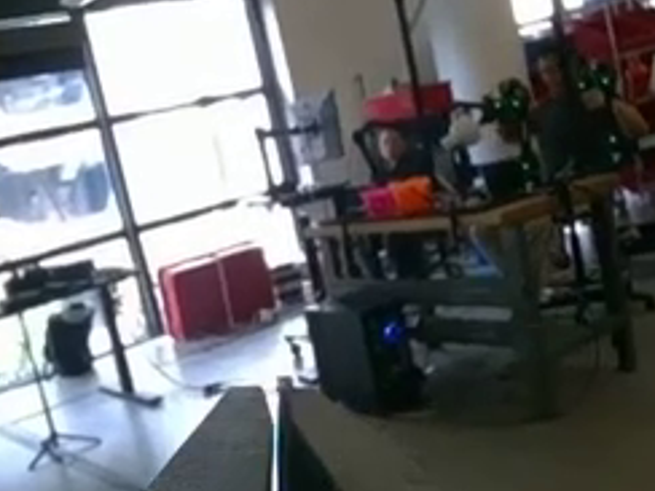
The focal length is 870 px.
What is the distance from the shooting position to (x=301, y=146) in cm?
532.0

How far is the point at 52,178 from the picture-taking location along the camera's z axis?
4961 millimetres

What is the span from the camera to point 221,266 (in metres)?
5.29

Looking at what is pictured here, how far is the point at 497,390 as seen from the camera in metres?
3.91

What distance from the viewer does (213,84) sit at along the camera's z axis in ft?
17.96

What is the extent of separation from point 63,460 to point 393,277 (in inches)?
69.49

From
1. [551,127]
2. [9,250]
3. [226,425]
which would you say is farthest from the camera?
[9,250]

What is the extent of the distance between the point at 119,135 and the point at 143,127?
0.17 m

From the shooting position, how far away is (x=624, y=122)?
4284mm

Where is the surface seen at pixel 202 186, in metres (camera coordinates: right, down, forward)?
(-0.789, -0.367, 5.415)

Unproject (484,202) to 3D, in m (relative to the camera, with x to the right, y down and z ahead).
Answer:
(0.640, -0.176, 3.788)

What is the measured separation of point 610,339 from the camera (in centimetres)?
400.5

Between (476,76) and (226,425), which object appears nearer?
(226,425)

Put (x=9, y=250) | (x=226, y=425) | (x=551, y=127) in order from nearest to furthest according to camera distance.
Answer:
1. (x=226, y=425)
2. (x=551, y=127)
3. (x=9, y=250)

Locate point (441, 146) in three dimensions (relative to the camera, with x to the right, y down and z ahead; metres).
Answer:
(0.503, -0.450, 4.118)

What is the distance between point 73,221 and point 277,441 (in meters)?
5.15

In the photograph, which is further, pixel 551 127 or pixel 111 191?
pixel 111 191

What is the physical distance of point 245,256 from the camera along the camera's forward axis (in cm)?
535.9

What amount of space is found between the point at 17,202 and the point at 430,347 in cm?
246.6

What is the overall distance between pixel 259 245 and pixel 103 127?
47.27 inches

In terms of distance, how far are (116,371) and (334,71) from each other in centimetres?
225.3

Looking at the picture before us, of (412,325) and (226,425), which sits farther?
(412,325)

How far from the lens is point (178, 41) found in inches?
211.53
